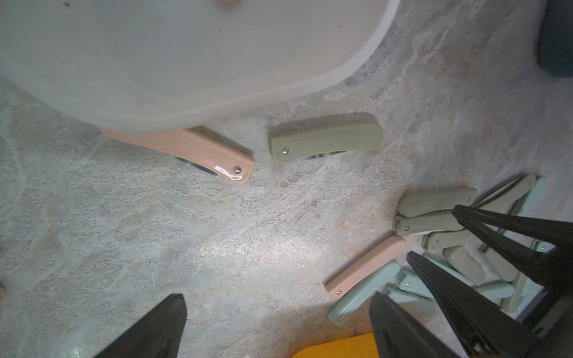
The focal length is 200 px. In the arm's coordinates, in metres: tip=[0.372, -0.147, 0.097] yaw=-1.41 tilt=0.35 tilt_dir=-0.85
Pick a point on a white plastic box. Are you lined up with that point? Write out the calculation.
White plastic box: pixel (134, 65)
Spot straight below the gripper: (250, 221)
Error right in the image ≈ -0.064 m
Error up in the image ≈ 0.106 m
Image right, in the arm's axes = (cos(yaw), sin(yaw)) = (cos(-1.41), sin(-1.41)) = (0.160, -0.987)
Image up, in the arm's axes = (-sin(yaw), cos(yaw)) = (0.987, 0.160)
Move = error right × image right + error up × image up = -0.064 × (0.160, -0.987) + 0.106 × (0.987, 0.160) = (0.094, 0.080) m
Target = tip + move = (0.372, -0.147) + (0.094, 0.080) = (0.466, -0.067) m
Distance to move = √(0.094² + 0.080²) = 0.123 m
Lined up (within 0.02 m)? 0.123 ≥ 0.02, so no
